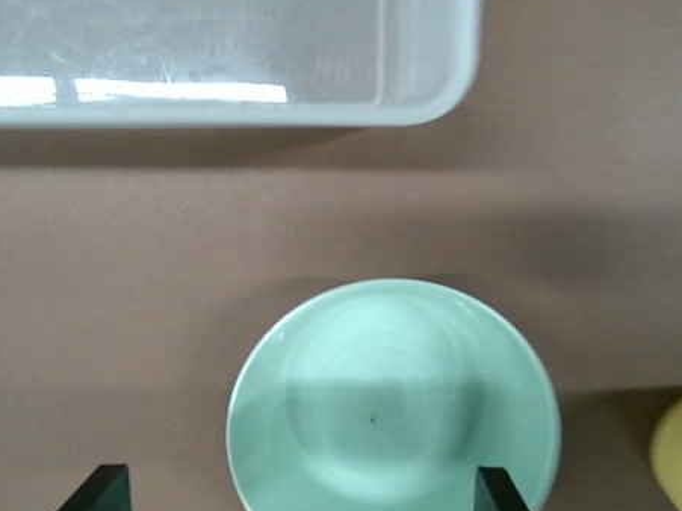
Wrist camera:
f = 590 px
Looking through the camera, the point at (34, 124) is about 23.8 cm away.
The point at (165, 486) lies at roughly 25.5 cm from the camera.
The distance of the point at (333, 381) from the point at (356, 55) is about 13.4 cm.
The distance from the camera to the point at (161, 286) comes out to 24.5 cm.
